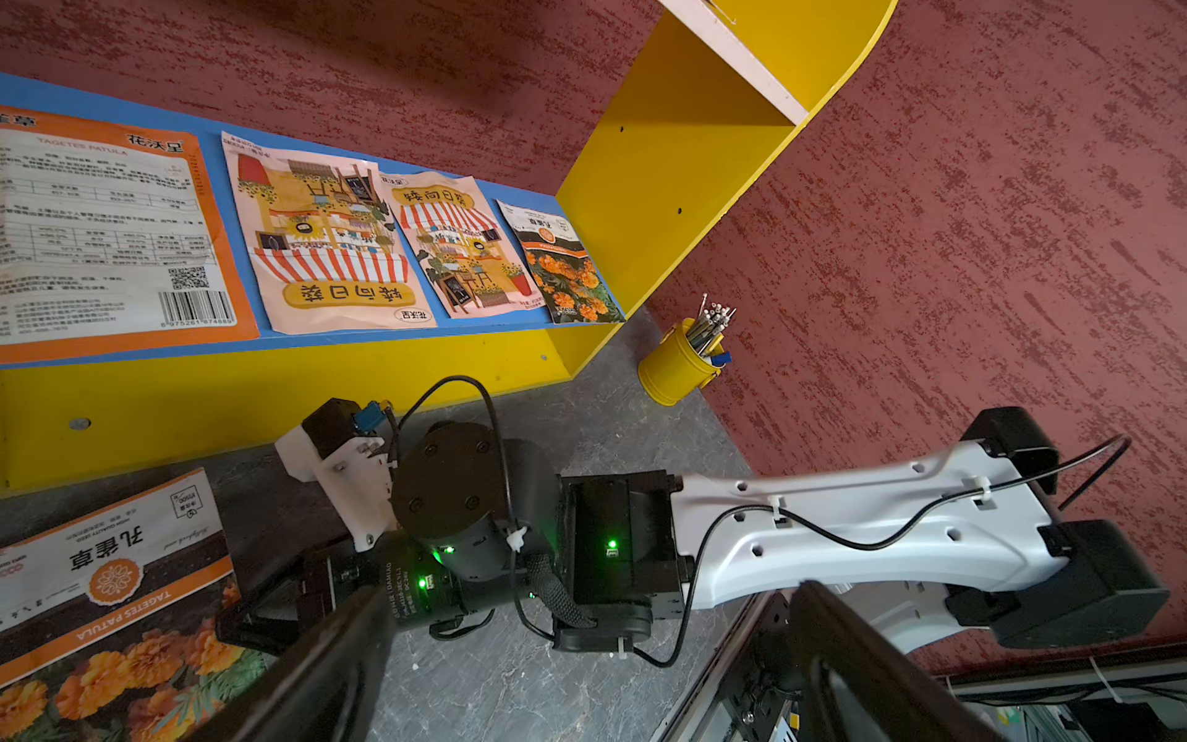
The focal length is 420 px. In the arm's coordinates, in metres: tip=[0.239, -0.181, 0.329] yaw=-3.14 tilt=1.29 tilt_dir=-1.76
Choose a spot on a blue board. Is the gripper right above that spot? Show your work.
Blue board: pixel (525, 320)
Where the gripper would land: (391, 703)
Error right in the image: about 0.038 m
Error up in the image: about 0.287 m
Image right, in the arm's axes = (cos(yaw), sin(yaw)) = (cos(-3.14), sin(-3.14)) = (-1.000, -0.002)
Image up, in the arm's axes = (-sin(yaw), cos(yaw)) = (0.002, -1.000)
Move = error right * image right + error up * image up = 0.038 * (-1.000, -0.002) + 0.287 * (0.002, -1.000) = (-0.037, -0.287) m
New position = tip + move = (0.239, -0.181) + (-0.037, -0.287) = (0.202, -0.468) m
Distance to move = sqrt((-0.037)^2 + (-0.287)^2) = 0.289 m
Lined up (within 0.02 m)? 0.289 >= 0.02, so no
